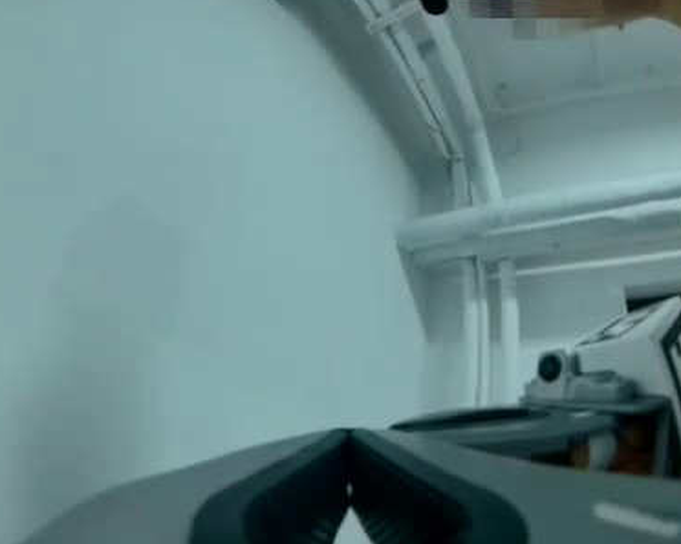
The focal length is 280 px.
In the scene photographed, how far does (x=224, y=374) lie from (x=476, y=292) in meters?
1.25

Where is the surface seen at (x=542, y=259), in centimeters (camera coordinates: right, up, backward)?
(114.7, 9.1, -137.0)

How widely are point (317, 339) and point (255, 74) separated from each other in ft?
2.85

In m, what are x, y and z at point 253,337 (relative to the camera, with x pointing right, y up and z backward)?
(-0.215, -0.161, -0.646)

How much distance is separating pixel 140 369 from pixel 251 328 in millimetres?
274

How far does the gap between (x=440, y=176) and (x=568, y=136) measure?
86.1cm

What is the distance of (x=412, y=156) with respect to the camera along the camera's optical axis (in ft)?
5.92

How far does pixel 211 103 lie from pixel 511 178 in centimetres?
156.8

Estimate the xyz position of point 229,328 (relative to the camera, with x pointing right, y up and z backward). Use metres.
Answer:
(-0.256, -0.129, -0.598)

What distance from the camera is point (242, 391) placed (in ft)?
1.95

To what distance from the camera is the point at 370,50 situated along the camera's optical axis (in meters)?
1.54

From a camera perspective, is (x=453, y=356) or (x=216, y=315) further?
(x=453, y=356)

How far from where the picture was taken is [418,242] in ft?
4.42

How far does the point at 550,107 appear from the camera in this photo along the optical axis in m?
1.44

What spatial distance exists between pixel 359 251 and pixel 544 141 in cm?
140.3

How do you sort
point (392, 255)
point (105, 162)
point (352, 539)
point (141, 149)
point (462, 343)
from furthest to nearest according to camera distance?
point (462, 343) → point (392, 255) → point (352, 539) → point (141, 149) → point (105, 162)

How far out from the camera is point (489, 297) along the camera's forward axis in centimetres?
141.9

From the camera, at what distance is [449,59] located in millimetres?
1116

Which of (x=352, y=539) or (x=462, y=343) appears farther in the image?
(x=462, y=343)

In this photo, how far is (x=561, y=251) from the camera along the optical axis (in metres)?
1.32

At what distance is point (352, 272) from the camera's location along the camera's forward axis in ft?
3.40

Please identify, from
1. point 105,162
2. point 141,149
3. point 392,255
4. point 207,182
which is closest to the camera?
point 105,162

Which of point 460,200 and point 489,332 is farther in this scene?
point 460,200
